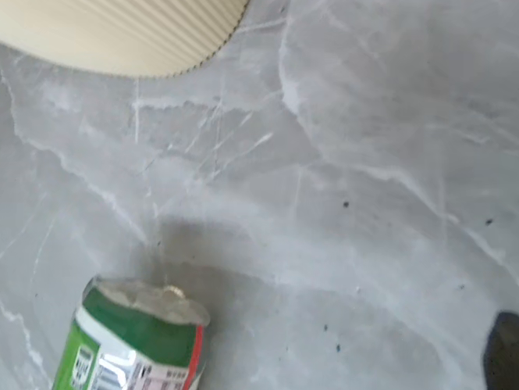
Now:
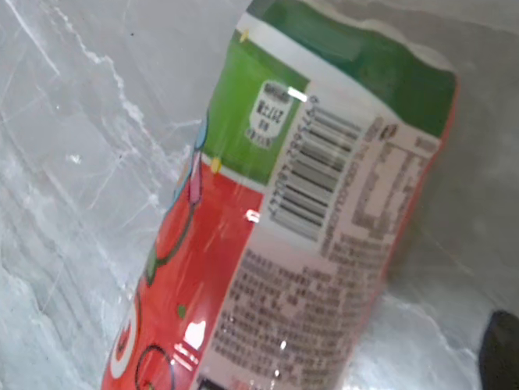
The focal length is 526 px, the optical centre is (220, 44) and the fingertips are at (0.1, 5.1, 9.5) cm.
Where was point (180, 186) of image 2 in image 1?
out of view
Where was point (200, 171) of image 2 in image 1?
out of view
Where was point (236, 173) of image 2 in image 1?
out of view
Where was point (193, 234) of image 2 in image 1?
out of view
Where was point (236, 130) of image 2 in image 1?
[67, 380]
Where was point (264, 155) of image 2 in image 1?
out of view
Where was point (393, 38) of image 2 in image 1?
[154, 308]
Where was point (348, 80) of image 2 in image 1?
[120, 342]
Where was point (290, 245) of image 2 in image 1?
out of view
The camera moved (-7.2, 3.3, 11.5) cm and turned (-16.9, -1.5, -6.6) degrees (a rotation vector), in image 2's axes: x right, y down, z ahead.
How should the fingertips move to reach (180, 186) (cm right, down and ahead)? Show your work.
In image 1: out of view, so can't triangulate
Depth by eye ~ 14.4 cm
Right of the camera ~ -1.1 cm
Down from the camera ~ 3.6 cm
From the fingertips = (right, down, depth) - fingertips = (-1.1, 3.6, 14.4) - (0.1, 5.1, 9.5) = (-1.2, -1.5, 4.9) cm
Between the fingers? no
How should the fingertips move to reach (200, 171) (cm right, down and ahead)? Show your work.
In image 1: out of view, so can't triangulate
Depth by eye ~ 13.6 cm
Right of the camera ~ -0.5 cm
Down from the camera ~ 3.1 cm
From the fingertips = (right, down, depth) - fingertips = (-0.5, 3.1, 13.6) - (0.1, 5.1, 9.5) = (-0.6, -2.0, 4.1) cm
Between the fingers? no
